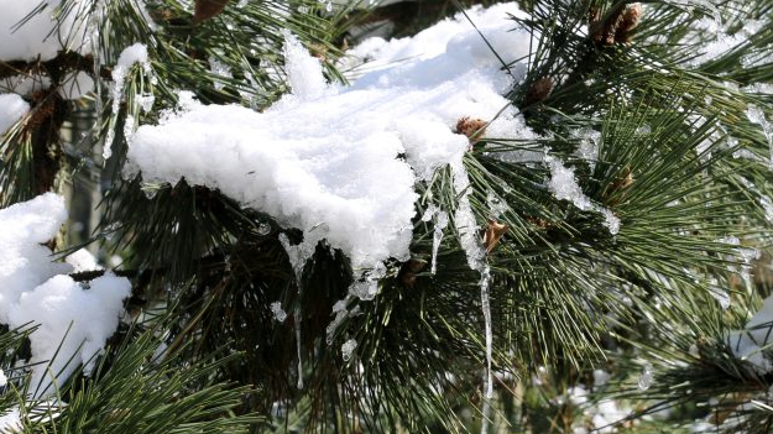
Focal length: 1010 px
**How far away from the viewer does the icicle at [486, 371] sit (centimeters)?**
63.5cm

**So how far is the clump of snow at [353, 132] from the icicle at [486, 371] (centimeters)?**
17.2cm

